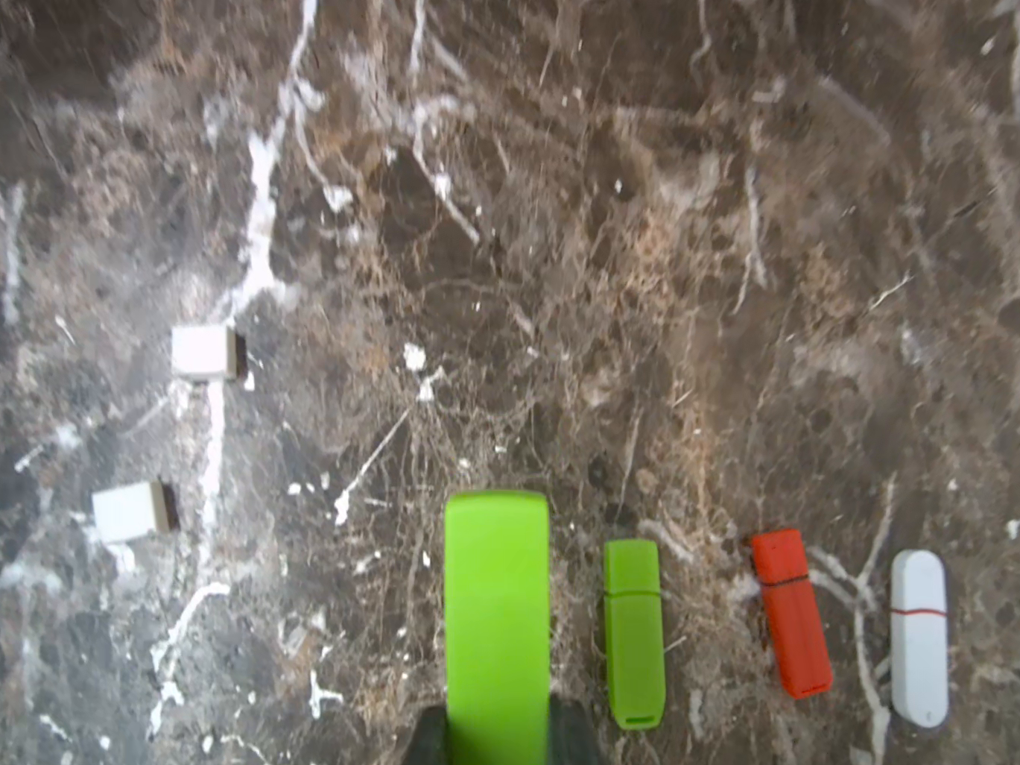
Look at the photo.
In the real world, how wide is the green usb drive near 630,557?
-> 0.020 m
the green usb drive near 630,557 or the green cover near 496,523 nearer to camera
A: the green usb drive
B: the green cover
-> B
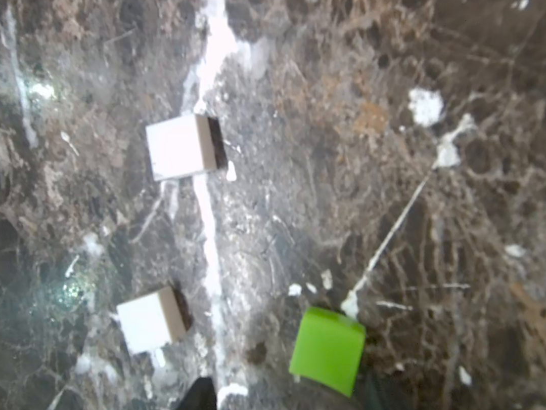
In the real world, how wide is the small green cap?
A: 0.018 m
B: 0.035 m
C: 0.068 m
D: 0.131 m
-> A
